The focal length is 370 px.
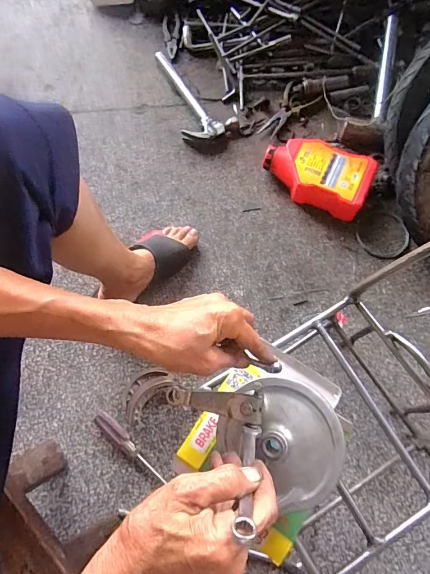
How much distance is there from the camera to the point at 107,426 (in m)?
0.63

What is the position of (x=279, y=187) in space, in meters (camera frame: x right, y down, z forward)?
(0.137, -0.211, 0.796)

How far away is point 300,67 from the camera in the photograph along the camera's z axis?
2.899ft

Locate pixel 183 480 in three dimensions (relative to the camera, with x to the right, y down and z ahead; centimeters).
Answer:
(-2.2, 13.7, 26.5)

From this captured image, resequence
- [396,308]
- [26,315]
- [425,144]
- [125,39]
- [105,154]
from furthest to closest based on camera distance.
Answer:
1. [125,39]
2. [105,154]
3. [396,308]
4. [425,144]
5. [26,315]

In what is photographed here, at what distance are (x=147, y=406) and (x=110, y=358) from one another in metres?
0.11

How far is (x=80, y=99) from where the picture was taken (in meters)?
0.88

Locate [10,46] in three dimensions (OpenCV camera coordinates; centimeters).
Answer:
(-54.0, -63.4, 98.6)

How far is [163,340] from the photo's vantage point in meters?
0.29

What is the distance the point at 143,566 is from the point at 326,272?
58.7cm

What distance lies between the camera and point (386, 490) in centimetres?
60.2

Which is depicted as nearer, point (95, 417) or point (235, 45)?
point (95, 417)

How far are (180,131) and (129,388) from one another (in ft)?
1.82

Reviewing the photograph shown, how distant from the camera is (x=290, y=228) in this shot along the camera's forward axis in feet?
2.46

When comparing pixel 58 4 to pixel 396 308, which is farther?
pixel 58 4

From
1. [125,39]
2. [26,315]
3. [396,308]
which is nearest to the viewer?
[26,315]

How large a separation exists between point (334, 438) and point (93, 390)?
1.449ft

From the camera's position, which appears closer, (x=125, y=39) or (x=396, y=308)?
(x=396, y=308)

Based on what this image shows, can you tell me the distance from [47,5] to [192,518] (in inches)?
50.45

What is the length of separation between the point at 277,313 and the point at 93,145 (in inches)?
21.75

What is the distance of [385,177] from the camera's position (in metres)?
0.76

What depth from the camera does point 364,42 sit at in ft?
2.85

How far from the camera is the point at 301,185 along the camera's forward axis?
725 millimetres
